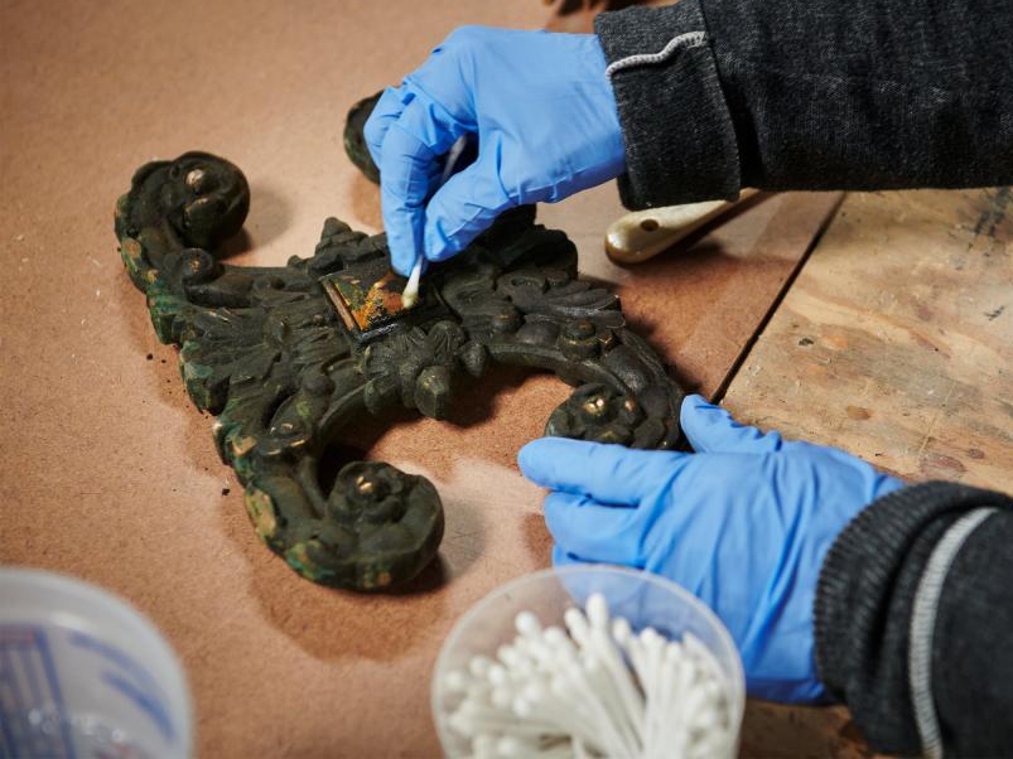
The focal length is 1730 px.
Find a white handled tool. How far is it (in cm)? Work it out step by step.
Location: (661, 227)
Edge pixels: (606, 249), (756, 192)
Size in the image = √((756 - 606)² + (249 - 192)²) = 160 px
Real size ≈ 9.4 cm
Distance from the camera = focal length · real size / size in the image = 1730 · 9.4 / 160 = 101.6 cm
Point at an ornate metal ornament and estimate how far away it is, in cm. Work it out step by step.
Location: (367, 356)
Edge pixels: (150, 310), (675, 421)
Size in the image = √((675 - 150)² + (421 - 310)²) = 537 px
Real size ≈ 28.2 cm
Distance from the camera = focal length · real size / size in the image = 1730 · 28.2 / 537 = 90.8 cm
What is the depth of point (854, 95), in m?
0.907
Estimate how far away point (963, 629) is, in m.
0.734
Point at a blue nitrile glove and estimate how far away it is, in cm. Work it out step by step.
Location: (714, 527)
Edge pixels: (525, 448), (816, 573)
Size in the image = √((816 - 525)² + (573 - 448)²) = 317 px
Real size ≈ 14.9 cm
Distance from the camera = focal length · real size / size in the image = 1730 · 14.9 / 317 = 81.3 cm
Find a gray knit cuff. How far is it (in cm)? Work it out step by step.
Location: (669, 107)
Edge pixels: (649, 9), (691, 201)
Size in the image = √((691 - 649)² + (201 - 9)²) = 197 px
Real size ≈ 10.3 cm
Distance from the camera = focal length · real size / size in the image = 1730 · 10.3 / 197 = 90.5 cm
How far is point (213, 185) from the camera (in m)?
0.989
